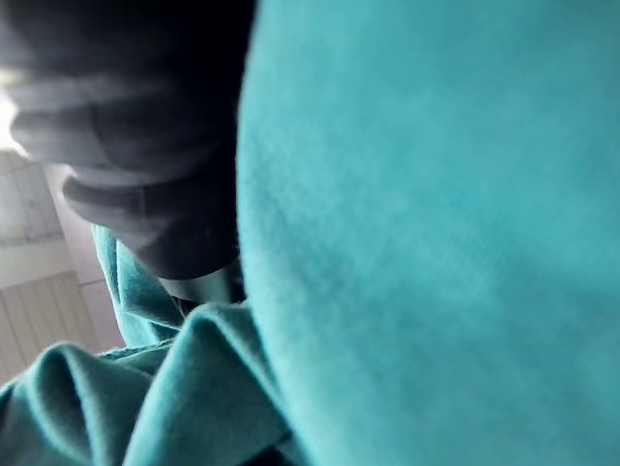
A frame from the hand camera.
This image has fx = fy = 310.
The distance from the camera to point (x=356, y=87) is 72mm.
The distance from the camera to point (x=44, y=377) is 61mm.
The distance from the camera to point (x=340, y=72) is 73mm.
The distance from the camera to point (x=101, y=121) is 92mm.
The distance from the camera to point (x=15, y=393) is 63mm.
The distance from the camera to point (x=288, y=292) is 60mm.
